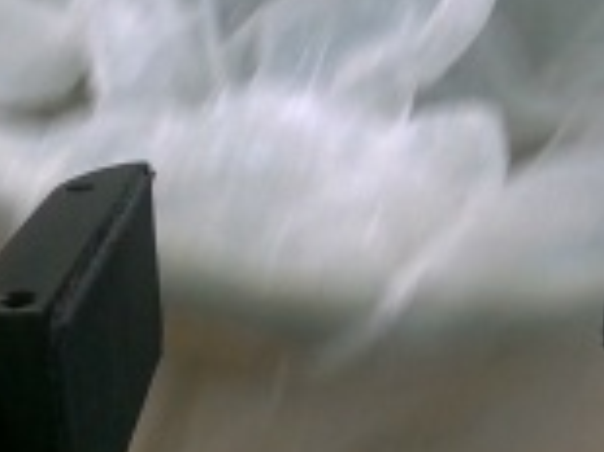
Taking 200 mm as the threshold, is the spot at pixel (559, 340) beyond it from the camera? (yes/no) No.
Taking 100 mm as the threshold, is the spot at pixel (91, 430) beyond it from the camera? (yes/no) No.
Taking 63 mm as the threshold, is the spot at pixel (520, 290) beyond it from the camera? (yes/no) Yes.
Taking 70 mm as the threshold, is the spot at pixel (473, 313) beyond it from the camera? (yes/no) Yes.
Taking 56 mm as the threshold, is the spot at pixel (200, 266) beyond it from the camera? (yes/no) Yes.
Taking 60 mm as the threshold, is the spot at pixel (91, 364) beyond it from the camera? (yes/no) Yes.
